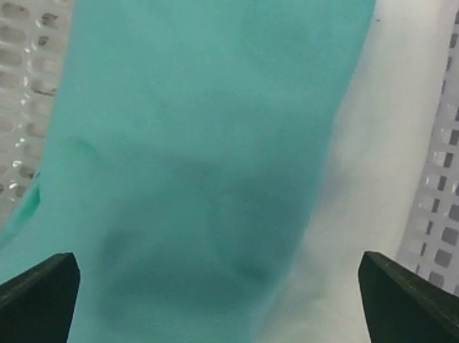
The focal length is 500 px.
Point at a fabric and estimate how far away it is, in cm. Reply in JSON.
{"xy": [221, 21], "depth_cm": 16.1}
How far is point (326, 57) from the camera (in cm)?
16.1
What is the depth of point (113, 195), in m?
0.171
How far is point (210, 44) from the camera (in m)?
0.162
